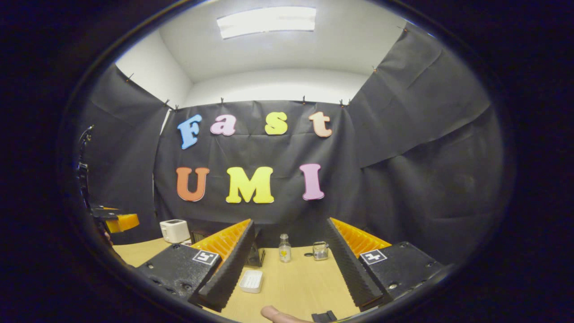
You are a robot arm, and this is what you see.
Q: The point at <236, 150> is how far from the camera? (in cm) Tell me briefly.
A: Measured from the camera, the point at <236, 150> is 107 cm away.
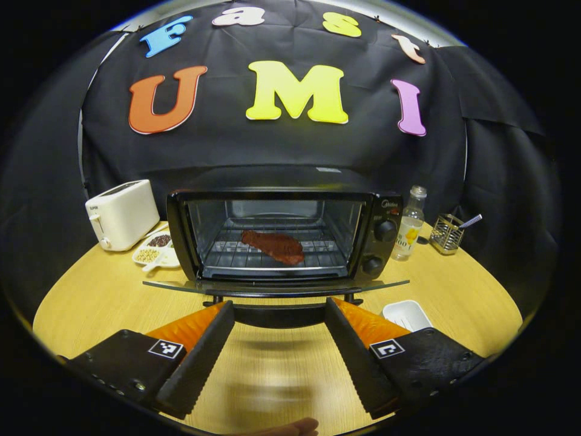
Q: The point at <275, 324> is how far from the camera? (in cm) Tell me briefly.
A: Measured from the camera, the point at <275, 324> is 13 cm away.
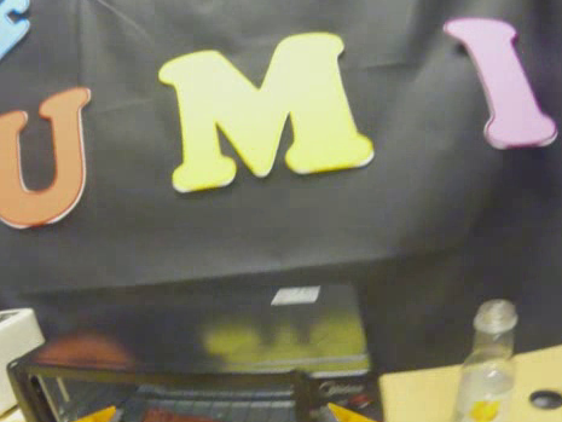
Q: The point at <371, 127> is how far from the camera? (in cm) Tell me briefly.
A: Measured from the camera, the point at <371, 127> is 65 cm away.
